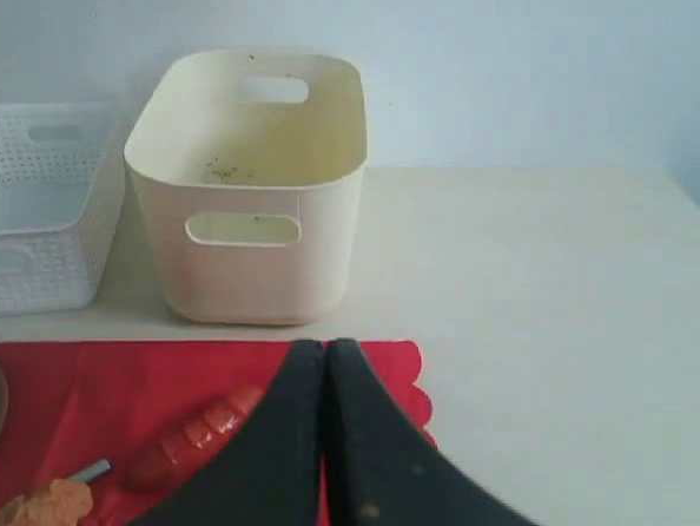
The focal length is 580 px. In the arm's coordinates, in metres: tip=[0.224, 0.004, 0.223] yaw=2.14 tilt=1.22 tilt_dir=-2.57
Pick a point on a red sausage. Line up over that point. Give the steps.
Red sausage: pixel (185, 448)
Going straight down, the gripper lands: below the picture
Offset right in the picture ≈ -0.079 m
Offset up in the picture ≈ 0.112 m
Picture right, in the arm's axes = (cos(yaw), sin(yaw)) = (cos(2.14), sin(2.14)) = (-0.539, 0.842)
Picture up, in the arm's axes = (-sin(yaw), cos(yaw)) = (-0.842, -0.539)
Move = offset right × picture right + offset up × picture up = -0.079 × (-0.539, 0.842) + 0.112 × (-0.842, -0.539) = (-0.052, -0.127) m
New position = tip + move = (0.224, 0.004) + (-0.052, -0.127) = (0.172, -0.123) m
Distance to move = √((-0.052)² + (-0.127)²) = 0.137 m
Lined up before the move (within 0.02 m)? 0.137 ≥ 0.02, so no
